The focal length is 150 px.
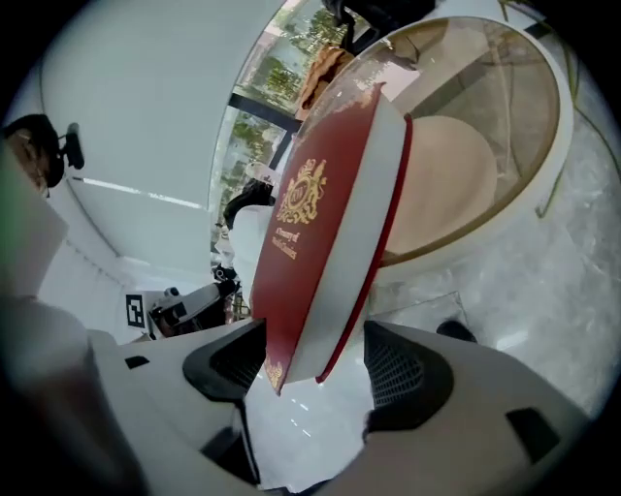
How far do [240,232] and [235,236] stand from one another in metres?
0.09

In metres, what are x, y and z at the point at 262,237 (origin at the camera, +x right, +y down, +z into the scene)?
(-0.218, -0.050, 0.653)

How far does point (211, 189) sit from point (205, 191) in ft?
0.18

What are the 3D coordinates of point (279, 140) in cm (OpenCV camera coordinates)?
(-19.0, -68.0, 79.5)

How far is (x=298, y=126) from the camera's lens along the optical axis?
2.196 ft

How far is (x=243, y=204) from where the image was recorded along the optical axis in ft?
2.34

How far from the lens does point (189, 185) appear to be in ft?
2.74

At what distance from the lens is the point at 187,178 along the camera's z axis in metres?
0.79

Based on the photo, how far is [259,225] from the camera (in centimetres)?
59.5

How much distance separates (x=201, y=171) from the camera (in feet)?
2.54

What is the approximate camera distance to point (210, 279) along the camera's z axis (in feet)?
7.50

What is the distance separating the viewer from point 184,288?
2.21m

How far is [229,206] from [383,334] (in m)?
0.82

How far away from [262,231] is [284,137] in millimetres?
625

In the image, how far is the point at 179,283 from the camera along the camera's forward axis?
2.03 meters

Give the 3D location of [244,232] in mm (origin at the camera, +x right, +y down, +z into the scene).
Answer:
(-332, -79, 700)

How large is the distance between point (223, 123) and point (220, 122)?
0.093ft
